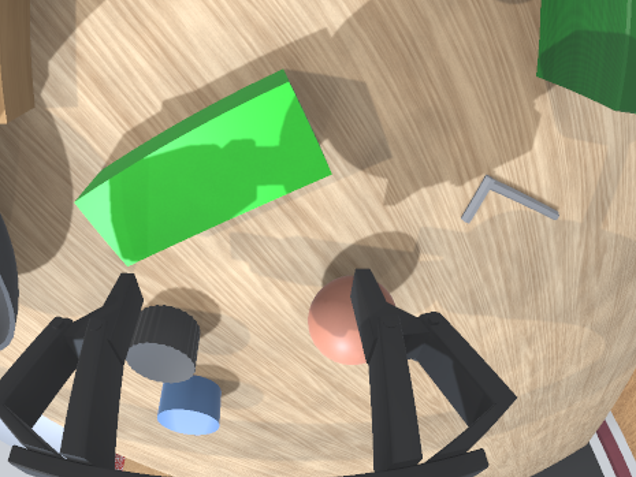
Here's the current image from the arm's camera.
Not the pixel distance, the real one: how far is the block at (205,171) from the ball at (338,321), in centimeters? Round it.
8 cm.

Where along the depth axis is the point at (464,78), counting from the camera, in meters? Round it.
0.12 m.

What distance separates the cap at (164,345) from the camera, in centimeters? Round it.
15 cm.

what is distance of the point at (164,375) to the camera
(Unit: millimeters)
169 mm.

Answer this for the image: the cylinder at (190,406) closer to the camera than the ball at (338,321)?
No.

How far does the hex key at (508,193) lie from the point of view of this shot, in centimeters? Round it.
15 cm.

